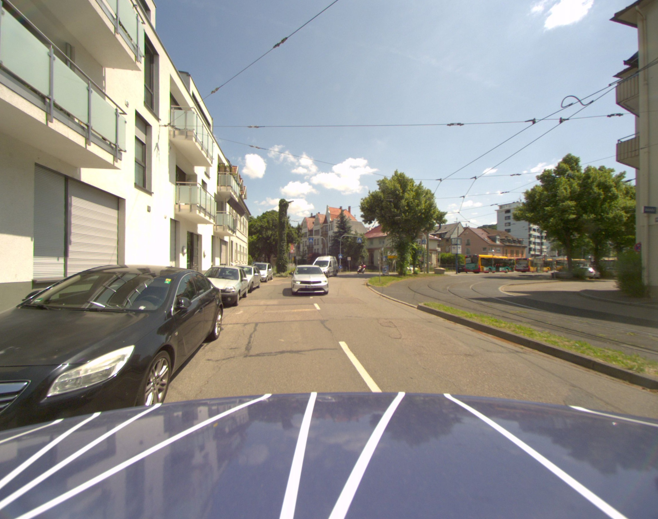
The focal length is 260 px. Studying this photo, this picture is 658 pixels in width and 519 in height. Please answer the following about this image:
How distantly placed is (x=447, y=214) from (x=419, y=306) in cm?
2345

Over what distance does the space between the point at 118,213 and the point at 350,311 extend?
26.3 ft

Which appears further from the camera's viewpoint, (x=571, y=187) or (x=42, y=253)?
(x=571, y=187)

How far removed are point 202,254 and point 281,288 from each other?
5252 mm

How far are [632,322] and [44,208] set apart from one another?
16.2 metres

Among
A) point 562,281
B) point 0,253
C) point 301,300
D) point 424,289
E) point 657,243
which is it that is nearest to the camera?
point 0,253

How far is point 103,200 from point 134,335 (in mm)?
6754

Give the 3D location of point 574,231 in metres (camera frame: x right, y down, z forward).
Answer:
(27.90, -3.14, 31.47)

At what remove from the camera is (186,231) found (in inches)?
498

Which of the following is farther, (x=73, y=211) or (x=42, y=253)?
(x=73, y=211)

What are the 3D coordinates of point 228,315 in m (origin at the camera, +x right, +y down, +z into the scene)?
(-3.27, 1.80, 8.20)

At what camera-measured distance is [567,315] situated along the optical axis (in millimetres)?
9031

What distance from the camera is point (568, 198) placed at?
94.8ft

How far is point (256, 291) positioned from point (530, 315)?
12676mm

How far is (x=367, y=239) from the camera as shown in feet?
193

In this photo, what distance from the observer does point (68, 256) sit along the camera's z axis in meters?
5.85

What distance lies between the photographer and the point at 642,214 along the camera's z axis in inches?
474

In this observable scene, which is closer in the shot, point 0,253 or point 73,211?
point 0,253

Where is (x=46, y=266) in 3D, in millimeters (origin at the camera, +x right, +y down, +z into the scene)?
(-6151, 160, 5280)

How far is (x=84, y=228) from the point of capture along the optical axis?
636 cm

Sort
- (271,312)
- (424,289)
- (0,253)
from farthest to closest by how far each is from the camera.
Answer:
(424,289) > (271,312) > (0,253)

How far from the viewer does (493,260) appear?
44036 mm

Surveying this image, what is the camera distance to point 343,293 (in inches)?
564
